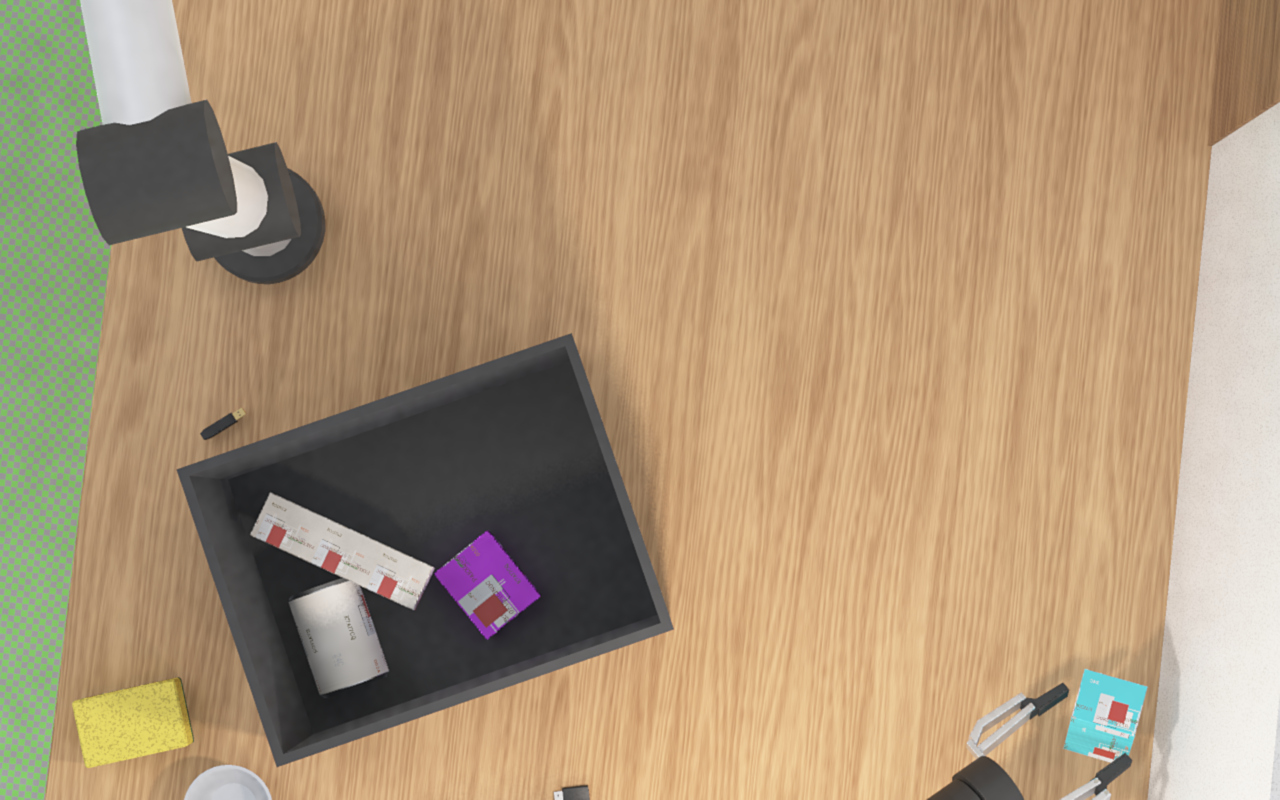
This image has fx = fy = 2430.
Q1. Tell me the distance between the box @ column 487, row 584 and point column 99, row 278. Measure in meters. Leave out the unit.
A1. 0.92

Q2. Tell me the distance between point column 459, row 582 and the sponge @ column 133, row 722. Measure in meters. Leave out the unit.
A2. 0.36

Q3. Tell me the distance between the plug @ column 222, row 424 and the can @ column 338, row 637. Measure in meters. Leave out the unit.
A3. 0.26

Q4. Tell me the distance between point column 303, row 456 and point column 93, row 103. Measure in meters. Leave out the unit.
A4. 0.85

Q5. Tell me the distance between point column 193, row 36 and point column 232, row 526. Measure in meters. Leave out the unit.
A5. 0.52

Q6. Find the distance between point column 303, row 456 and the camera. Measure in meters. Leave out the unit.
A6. 2.54

